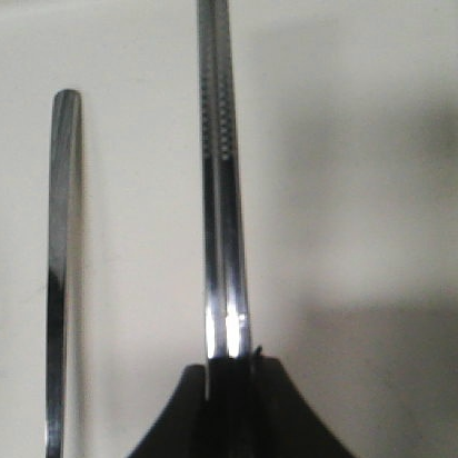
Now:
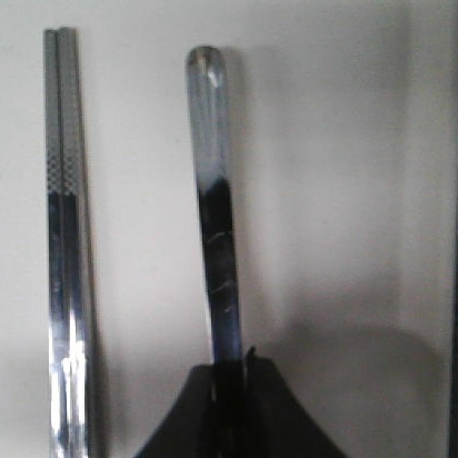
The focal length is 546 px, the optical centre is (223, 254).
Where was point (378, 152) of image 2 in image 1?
[434, 123]
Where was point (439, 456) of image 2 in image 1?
out of view
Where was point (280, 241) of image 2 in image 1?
[358, 200]
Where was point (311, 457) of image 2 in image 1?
on the gripper
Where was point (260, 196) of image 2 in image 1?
[340, 166]
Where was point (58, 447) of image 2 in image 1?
hidden
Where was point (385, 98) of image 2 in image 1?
[435, 81]
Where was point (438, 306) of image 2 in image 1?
out of view
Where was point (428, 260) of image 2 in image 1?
out of view
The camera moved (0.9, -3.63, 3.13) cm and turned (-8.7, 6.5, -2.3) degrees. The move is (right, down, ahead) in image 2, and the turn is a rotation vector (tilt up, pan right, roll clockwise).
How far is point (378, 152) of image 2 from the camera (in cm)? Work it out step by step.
In image 1: (434, 123)
Lens distortion: small
With the camera's turn undone = (434, 123) rotated by (8.7, -6.5, 2.3) degrees = (380, 46)
Parallax in y = 46 - 152 = -106 px
Pixels from centre = 46 - 254 = -208 px
Depth = (focal length * move down - pixels from centre * move ahead) / parallax = (546 * (-3.63) - (-208) * 3.13) / (-106) = (-1981.98 - (-651.04)) / (-106) = -1330.94 / (-106) = 12.6 cm
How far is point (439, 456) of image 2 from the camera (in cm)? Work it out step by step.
In image 1: out of view, so can't triangulate
Depth by eye ~ 12.6 cm
